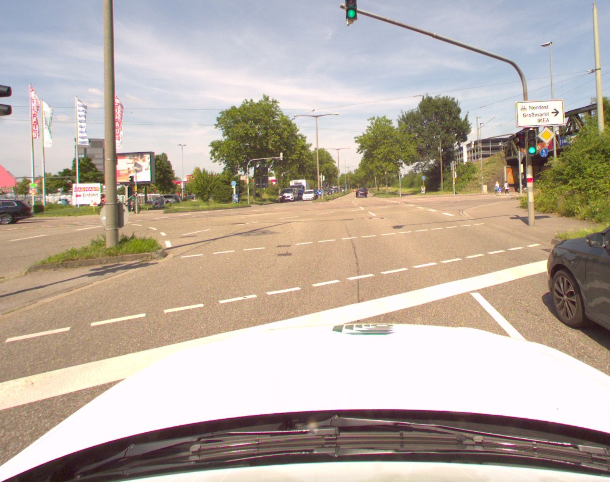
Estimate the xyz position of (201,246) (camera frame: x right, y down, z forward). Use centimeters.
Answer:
(-263, 9, 1035)

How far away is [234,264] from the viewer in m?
7.73

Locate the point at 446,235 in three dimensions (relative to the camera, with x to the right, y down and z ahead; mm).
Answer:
(4071, -133, 10324)

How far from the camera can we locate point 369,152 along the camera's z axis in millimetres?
57276

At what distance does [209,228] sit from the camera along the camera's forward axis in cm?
1537

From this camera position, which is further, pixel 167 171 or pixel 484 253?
pixel 167 171

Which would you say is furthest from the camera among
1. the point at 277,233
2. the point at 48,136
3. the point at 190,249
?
the point at 48,136

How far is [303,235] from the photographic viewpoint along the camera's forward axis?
1179 cm

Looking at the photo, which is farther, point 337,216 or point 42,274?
point 337,216

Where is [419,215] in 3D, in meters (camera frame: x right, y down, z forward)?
(5.57, -1.20, 17.47)

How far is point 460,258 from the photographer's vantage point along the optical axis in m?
7.19

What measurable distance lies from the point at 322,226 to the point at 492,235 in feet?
20.3

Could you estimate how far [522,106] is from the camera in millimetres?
10722

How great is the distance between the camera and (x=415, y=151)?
5465 centimetres

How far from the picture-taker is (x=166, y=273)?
733cm

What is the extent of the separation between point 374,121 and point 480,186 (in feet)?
63.1

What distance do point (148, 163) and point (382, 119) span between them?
36684 millimetres

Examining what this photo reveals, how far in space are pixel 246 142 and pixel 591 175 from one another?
4076 cm

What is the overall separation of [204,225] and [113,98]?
8.44 metres

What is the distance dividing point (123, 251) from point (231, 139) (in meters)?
40.6

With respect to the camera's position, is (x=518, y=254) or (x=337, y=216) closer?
(x=518, y=254)

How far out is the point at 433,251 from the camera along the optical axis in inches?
317

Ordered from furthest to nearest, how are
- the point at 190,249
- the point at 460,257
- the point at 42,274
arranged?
the point at 190,249
the point at 42,274
the point at 460,257
